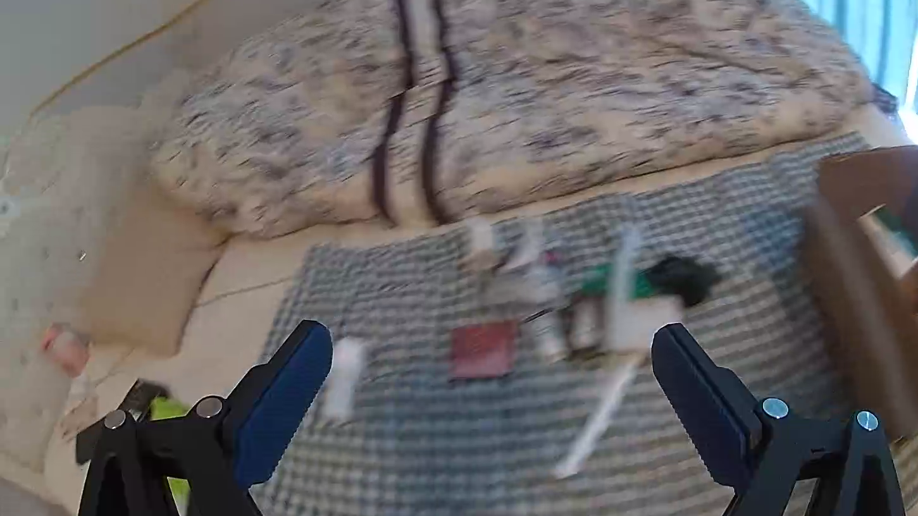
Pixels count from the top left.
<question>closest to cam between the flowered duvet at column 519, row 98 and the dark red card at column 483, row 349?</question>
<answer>the dark red card</answer>
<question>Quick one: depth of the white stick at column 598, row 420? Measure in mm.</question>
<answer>315 mm</answer>
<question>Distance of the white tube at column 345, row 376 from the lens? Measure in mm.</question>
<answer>395 mm</answer>
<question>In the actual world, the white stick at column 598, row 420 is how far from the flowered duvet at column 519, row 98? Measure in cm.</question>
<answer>58.0 cm</answer>
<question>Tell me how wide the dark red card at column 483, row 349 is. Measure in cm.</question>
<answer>7.5 cm</answer>
